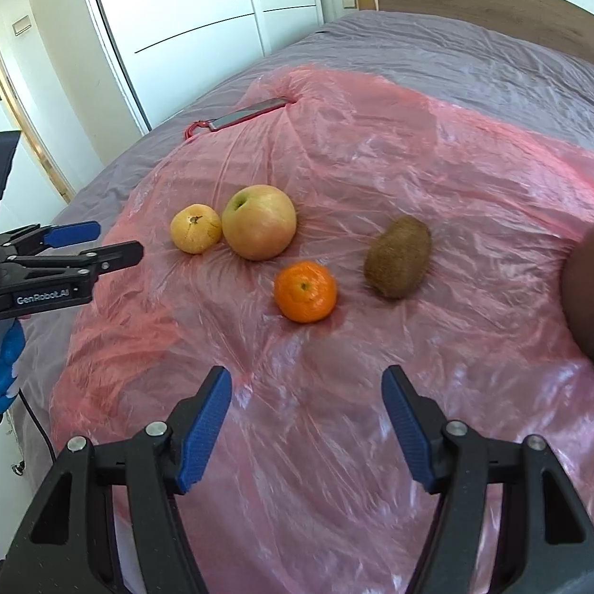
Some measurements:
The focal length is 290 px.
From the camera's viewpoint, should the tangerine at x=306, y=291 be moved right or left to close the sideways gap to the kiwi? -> right
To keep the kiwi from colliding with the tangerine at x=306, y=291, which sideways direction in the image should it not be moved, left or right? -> left
